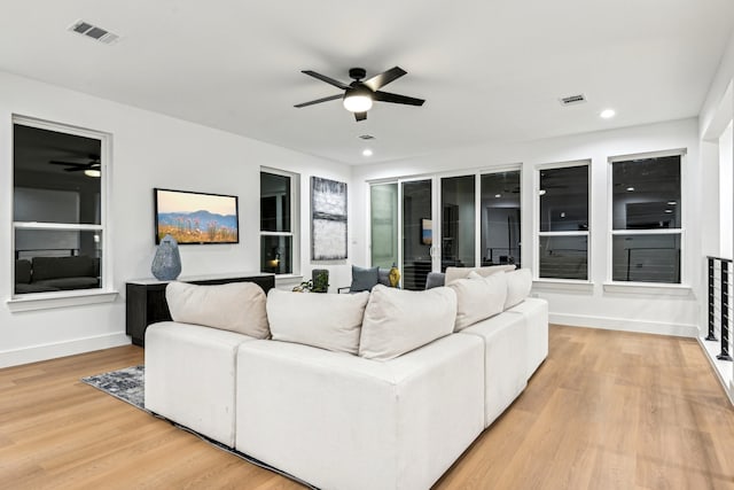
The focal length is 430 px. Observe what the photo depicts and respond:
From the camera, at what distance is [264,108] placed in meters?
4.59

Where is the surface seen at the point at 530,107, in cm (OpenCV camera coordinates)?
(174, -147, 454)

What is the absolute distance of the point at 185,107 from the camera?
4551mm

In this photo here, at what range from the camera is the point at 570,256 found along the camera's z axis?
5.76 metres

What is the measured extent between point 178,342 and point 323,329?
0.93 meters

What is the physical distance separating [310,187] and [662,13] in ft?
16.4

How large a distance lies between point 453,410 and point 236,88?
3453mm

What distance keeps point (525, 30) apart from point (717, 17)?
1180 millimetres

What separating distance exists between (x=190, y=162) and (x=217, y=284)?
155 centimetres

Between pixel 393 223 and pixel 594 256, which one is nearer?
pixel 594 256

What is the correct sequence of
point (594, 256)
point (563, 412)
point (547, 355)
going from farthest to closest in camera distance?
point (594, 256)
point (547, 355)
point (563, 412)

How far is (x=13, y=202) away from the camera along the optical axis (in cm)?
377

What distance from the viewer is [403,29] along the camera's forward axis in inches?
114

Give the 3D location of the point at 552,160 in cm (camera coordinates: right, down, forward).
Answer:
(251, -115, 577)

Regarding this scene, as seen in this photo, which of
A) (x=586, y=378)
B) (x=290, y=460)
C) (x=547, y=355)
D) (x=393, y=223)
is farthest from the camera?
(x=393, y=223)

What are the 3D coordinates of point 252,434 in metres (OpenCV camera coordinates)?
(-0.54, 0.89, 2.01)

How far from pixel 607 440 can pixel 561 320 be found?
3.61m

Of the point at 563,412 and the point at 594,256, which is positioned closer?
the point at 563,412

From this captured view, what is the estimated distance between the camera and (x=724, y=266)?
12.7 feet

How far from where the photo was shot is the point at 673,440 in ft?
7.63

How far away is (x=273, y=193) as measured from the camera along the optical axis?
641 cm

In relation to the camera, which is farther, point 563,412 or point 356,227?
point 356,227

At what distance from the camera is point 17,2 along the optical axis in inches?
103
